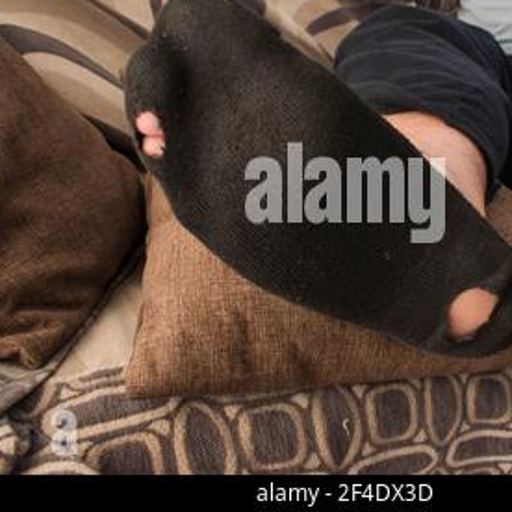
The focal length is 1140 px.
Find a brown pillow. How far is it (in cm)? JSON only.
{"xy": [327, 349], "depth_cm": 80.2}
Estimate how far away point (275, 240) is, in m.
0.70
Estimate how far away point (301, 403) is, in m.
0.82
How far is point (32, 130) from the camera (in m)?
0.86
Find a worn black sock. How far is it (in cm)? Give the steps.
Location: (312, 110)
Edges: (149, 43), (501, 347)
Span in pixels = √((501 - 149)² + (347 - 43)²) = 465 px
Actual span ≈ 29.1 cm
Depth = focal length · actual span / span in pixels = 1140 · 29.1 / 465 = 71.3 cm
